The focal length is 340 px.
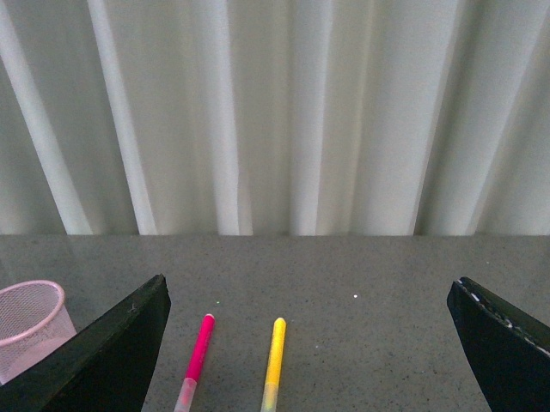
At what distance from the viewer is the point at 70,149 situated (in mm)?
571

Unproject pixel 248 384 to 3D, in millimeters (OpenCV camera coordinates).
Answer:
(-29, 193, 378)

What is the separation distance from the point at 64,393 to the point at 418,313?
1.580 ft

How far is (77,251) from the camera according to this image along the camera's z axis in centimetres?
59.9

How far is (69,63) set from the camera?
0.53 meters

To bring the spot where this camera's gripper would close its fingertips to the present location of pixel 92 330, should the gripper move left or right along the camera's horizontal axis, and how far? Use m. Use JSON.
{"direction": "left", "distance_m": 0.048}

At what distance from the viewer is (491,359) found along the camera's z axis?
8.1cm

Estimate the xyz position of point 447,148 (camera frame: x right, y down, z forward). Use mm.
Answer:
(294, -106, 581)

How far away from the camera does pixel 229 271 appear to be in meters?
0.55

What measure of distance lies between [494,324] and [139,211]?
626mm

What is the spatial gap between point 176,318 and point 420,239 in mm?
444

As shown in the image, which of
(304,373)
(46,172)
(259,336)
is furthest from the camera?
(46,172)

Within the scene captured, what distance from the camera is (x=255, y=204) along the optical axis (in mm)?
638

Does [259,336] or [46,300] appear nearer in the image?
[46,300]

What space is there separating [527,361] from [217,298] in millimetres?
460

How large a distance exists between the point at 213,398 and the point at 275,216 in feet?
1.21

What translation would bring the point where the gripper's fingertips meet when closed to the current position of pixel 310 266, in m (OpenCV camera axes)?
(0.050, 0.070, 0.463)

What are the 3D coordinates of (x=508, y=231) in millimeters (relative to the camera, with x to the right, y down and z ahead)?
(446, 40, 649)

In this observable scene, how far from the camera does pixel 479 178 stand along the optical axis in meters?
0.56

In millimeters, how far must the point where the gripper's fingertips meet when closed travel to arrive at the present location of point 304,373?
332

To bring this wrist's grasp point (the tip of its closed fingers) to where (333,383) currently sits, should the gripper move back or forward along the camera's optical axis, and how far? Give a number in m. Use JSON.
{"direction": "forward", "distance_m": 0.278}

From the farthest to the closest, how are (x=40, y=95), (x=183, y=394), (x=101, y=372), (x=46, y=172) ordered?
(x=46, y=172), (x=40, y=95), (x=183, y=394), (x=101, y=372)

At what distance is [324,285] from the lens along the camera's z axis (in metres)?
0.52

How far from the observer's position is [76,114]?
1.840ft

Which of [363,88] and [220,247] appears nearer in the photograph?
[363,88]

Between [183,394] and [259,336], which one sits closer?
[183,394]

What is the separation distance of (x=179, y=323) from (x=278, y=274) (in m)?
0.17
